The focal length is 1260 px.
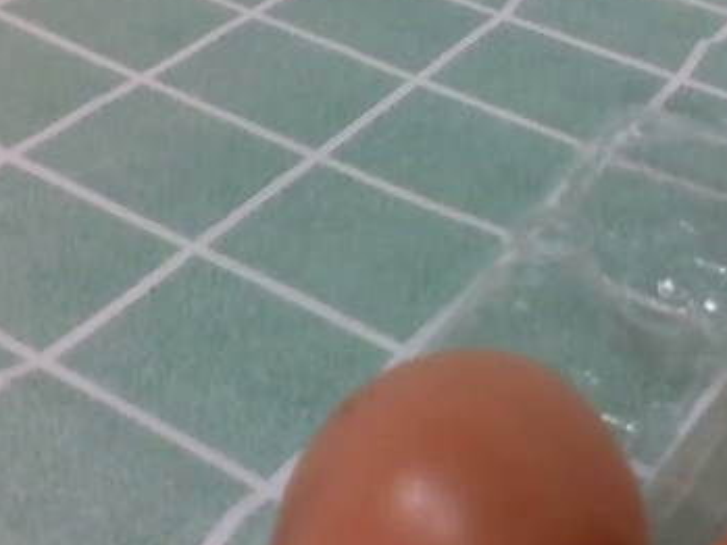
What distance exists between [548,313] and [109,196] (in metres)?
0.09

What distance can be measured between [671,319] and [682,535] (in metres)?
0.05

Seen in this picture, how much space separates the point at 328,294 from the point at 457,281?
0.082 ft

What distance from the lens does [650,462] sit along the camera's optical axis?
0.21m

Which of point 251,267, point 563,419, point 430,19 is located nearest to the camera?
point 563,419

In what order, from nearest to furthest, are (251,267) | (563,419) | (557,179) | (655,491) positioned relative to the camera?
1. (563,419)
2. (655,491)
3. (251,267)
4. (557,179)

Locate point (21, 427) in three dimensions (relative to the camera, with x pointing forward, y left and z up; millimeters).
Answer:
(205, 55, -25)

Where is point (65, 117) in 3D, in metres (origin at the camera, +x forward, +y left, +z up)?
(0.275, 0.064, 0.033)

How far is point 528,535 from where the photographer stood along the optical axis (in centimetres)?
12.5

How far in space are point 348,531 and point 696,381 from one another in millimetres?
110

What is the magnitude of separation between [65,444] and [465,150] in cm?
11.4

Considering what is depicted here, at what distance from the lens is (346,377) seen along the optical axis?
21.9cm

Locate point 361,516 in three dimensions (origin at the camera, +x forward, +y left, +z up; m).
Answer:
(0.132, 0.000, -0.026)

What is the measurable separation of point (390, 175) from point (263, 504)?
0.303 feet

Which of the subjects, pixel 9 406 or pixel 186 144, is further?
pixel 186 144

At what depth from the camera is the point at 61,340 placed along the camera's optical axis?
0.22 meters

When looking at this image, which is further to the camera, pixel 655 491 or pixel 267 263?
pixel 267 263

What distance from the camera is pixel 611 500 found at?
0.431 feet

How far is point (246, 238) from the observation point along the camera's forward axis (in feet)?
0.81

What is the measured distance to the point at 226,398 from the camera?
21.3 centimetres

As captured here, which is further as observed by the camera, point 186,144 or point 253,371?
point 186,144

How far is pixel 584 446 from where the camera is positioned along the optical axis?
134 mm

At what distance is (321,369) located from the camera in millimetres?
220
